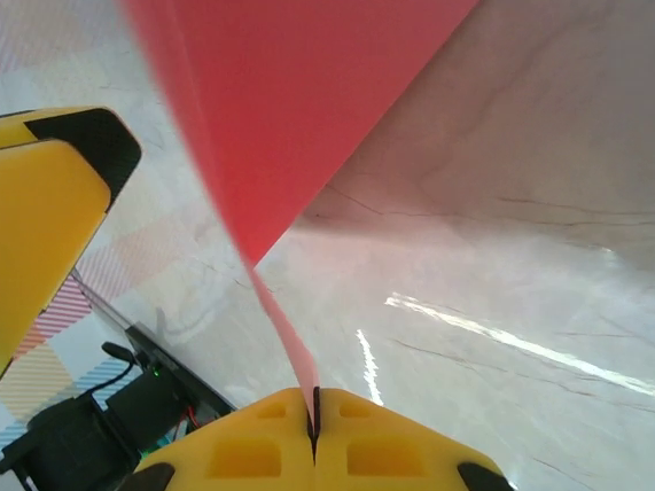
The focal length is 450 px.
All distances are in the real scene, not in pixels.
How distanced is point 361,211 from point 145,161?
0.477ft

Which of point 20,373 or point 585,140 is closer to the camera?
point 585,140

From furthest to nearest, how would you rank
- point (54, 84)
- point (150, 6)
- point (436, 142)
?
point (54, 84), point (150, 6), point (436, 142)

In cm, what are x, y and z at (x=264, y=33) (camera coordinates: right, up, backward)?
(-1.7, 5.7, -11.9)

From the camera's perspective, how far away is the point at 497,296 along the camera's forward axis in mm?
113

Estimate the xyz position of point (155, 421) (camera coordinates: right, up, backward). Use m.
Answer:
(-0.157, -0.161, -0.404)

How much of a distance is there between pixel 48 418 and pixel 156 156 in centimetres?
28.6

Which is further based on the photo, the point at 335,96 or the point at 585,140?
the point at 335,96

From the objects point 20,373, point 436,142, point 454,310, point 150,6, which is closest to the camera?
point 436,142

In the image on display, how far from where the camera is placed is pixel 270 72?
4.96 inches

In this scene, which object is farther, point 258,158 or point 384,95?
point 258,158

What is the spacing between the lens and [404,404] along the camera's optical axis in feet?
0.559

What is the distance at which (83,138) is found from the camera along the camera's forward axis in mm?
110

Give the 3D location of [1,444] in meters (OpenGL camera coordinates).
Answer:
(-0.446, -0.273, -0.594)

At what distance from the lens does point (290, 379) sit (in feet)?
0.784

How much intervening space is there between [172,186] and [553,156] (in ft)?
0.586

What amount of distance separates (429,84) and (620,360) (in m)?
0.072

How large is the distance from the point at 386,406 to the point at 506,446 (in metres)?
0.052

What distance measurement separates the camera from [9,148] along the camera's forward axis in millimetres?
76

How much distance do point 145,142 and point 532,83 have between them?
18.5cm

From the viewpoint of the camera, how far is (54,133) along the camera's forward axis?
10.8 centimetres

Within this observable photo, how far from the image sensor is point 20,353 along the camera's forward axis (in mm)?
595

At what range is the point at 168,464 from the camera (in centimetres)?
6.2
